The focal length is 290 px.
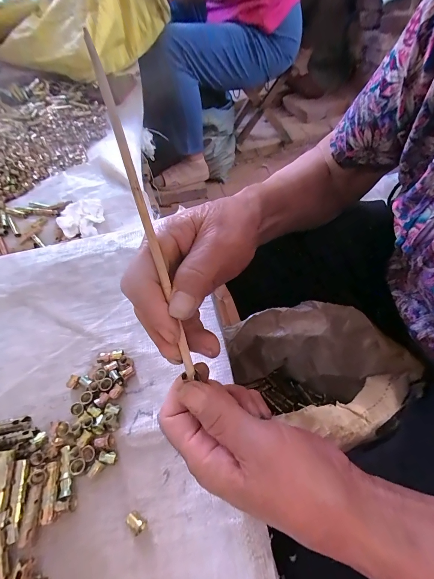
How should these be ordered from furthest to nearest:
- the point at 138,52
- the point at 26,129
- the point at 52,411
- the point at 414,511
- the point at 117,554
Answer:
the point at 138,52, the point at 26,129, the point at 52,411, the point at 117,554, the point at 414,511

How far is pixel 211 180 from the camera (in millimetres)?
1280

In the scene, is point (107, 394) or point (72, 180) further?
point (72, 180)

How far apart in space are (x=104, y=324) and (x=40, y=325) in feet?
0.242

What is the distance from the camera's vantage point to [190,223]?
0.614 feet

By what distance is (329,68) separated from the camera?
1.612 m

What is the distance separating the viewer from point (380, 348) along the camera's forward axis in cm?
42.8

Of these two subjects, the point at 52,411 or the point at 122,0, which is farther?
the point at 122,0

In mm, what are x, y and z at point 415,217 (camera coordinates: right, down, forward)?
(180, -66, 261)

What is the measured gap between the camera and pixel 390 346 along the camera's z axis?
1.390ft

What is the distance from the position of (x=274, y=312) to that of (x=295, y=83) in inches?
65.11

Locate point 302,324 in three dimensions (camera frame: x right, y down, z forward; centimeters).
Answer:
(12.1, 5.1, 41.0)

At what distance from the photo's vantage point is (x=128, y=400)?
0.266 meters

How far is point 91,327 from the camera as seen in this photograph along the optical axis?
316 mm

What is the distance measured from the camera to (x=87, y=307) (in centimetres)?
32.9

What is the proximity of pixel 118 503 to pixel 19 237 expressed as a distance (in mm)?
383

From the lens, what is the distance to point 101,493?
22.7 cm

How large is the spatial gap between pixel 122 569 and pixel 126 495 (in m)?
0.043

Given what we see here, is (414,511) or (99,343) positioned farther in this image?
(99,343)

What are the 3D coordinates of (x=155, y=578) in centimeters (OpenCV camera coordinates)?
(-4.2, 19.7, 19.6)

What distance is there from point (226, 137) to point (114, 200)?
1.025 m

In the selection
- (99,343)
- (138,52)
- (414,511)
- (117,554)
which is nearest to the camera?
(414,511)

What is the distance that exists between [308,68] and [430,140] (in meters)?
1.709
